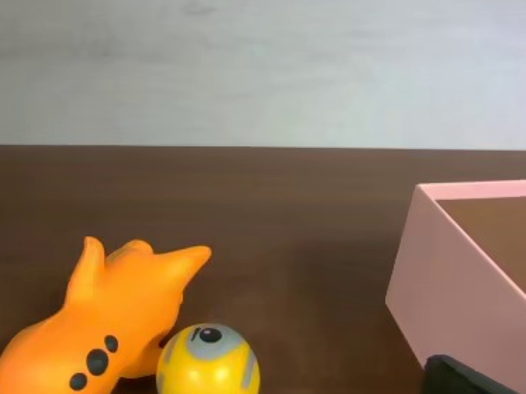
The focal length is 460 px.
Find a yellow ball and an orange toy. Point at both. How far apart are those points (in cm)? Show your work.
Yellow ball: pixel (207, 373), depth ≈ 23.5 cm
Orange toy: pixel (90, 346), depth ≈ 24.9 cm
Difference across the image ≈ 6.4 cm
Depth difference = 24.9 - 23.5 = 1.4 cm
Total distance = sqrt(difference across the image^2 + depth difference^2) = sqrt(6.4^2 + 1.4^2) = 6.6 cm
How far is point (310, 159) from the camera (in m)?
0.582
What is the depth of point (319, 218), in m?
0.460
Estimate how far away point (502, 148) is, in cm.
60.5
